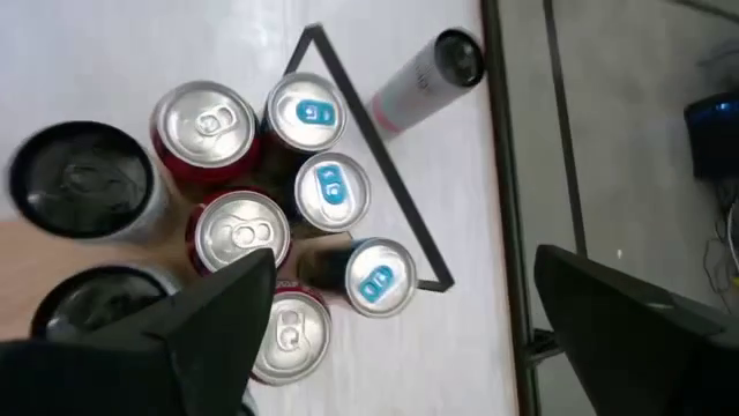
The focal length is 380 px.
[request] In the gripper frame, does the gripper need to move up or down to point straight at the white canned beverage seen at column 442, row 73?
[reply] In the gripper's own frame, the vertical direction toward the white canned beverage seen at column 442, row 73 is up.
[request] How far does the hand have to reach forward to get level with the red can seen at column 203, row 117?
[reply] Still 5.2in.
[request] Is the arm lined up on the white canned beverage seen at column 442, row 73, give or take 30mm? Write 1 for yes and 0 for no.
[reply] 0
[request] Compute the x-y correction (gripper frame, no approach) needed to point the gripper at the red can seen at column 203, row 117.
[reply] To center the red can seen at column 203, row 117 on the tool axis, the gripper moves 4.3in left and 1.0in up.
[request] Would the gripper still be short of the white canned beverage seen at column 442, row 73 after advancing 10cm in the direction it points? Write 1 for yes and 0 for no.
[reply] 1
